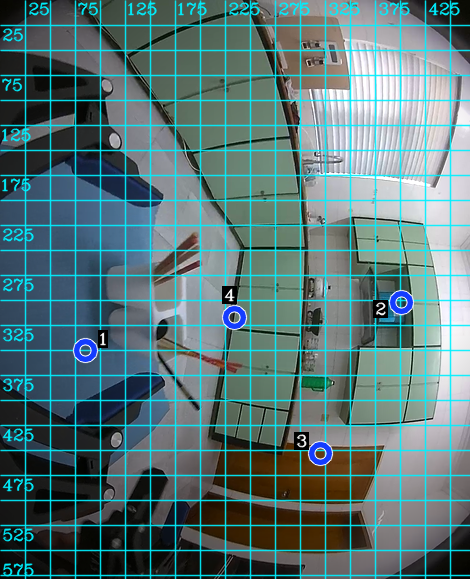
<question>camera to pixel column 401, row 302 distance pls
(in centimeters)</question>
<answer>187.0</answer>
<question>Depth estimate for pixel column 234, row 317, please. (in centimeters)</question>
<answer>229.4</answer>
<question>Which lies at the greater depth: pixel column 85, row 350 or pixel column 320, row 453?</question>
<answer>pixel column 320, row 453</answer>
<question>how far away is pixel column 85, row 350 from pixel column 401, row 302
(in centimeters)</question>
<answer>269.0</answer>
